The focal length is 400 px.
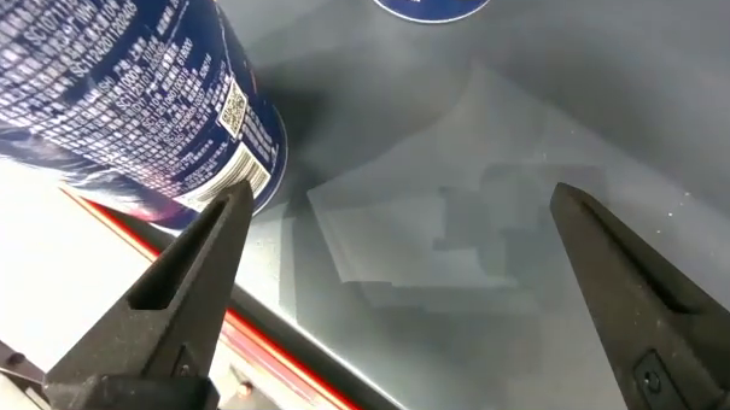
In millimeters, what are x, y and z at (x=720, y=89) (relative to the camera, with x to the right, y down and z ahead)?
(153, -49, 167)

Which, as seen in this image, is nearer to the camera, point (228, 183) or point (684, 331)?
point (684, 331)

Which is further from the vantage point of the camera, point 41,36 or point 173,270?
point 173,270

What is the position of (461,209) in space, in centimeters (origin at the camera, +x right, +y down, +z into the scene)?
(3.7, 0.2, 15.3)

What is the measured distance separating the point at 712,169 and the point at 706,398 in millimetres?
138

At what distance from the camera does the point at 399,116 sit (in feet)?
0.53

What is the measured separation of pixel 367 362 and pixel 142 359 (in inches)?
3.59

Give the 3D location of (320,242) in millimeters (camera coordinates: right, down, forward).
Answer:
(-17, 15, 152)

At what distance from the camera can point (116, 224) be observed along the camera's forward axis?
15.2 centimetres

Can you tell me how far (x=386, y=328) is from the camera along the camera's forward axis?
0.14m

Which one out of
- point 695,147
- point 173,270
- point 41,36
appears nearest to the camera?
point 41,36

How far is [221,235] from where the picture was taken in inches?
3.82

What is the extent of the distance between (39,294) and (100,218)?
0.04 meters

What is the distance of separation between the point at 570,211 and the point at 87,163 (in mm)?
122

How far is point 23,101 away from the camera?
0.07m

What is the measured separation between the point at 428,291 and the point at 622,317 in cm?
6.9

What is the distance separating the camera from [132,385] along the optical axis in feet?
0.20

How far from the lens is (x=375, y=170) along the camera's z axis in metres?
0.16

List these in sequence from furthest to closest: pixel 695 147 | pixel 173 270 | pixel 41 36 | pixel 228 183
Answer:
pixel 695 147 → pixel 228 183 → pixel 173 270 → pixel 41 36

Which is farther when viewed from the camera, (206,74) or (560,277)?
(560,277)

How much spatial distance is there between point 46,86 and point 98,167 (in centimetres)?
2.7

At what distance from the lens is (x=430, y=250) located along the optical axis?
0.493ft

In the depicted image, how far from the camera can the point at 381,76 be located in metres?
0.17
